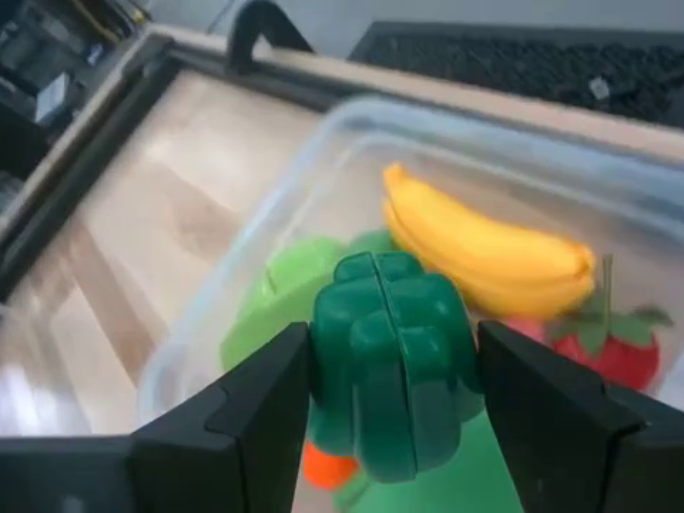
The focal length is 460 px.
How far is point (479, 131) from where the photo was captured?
167 millimetres

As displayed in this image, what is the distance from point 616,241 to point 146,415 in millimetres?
205

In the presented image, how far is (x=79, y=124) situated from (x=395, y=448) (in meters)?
0.58

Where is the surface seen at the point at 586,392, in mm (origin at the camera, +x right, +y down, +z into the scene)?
(37, 20, 68)

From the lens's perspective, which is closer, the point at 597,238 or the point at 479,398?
the point at 479,398

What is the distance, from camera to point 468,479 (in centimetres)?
13.7

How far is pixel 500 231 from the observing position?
0.587 ft

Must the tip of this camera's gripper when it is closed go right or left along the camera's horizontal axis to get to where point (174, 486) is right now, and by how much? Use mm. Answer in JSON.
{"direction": "left", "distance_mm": 28}

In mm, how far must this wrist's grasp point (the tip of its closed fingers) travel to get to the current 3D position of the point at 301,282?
75

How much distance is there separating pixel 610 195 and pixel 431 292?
0.08 m

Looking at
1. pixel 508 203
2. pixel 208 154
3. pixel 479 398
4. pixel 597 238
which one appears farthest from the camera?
pixel 208 154

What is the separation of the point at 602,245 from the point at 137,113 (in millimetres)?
469

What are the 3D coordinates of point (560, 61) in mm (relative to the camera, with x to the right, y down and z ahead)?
(277, -246, 578)

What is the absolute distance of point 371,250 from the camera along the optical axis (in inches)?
8.50

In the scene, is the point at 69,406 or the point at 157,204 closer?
the point at 69,406

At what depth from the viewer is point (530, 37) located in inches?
24.46

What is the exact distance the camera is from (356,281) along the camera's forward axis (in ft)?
0.34

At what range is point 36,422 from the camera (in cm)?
35.5

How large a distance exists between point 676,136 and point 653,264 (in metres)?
0.06

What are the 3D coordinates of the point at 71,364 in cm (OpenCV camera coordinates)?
(-21.2, 8.4, 36.4)

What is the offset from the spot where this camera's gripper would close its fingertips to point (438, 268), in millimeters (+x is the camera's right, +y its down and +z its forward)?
(27, -14, 83)

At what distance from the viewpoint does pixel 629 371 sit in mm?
144

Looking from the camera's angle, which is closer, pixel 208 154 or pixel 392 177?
pixel 392 177

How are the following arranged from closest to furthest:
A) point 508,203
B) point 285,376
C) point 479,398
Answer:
point 285,376 → point 479,398 → point 508,203

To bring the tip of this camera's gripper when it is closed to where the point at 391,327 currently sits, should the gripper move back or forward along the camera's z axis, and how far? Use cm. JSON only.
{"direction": "back", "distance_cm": 1.8}

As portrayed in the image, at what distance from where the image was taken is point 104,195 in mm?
467

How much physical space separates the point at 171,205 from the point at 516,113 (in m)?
0.28
